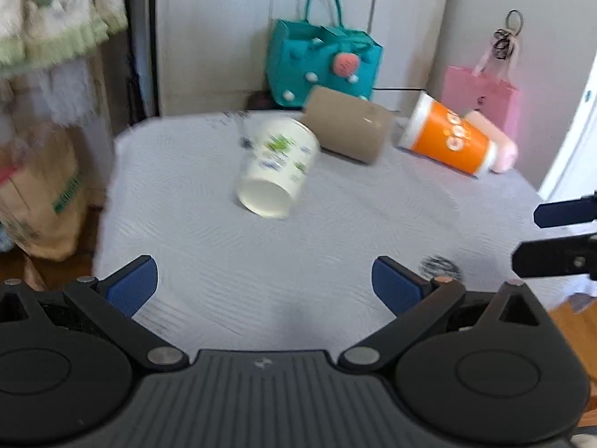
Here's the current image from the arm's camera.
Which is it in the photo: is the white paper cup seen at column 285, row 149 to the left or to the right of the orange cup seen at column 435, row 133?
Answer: left
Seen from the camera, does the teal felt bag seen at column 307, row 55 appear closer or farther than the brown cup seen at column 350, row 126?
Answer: farther
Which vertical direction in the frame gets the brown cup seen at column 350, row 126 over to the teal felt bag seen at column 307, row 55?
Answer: up
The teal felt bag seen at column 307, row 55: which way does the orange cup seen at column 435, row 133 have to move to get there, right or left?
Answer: left
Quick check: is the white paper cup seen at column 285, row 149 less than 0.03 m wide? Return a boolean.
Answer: false
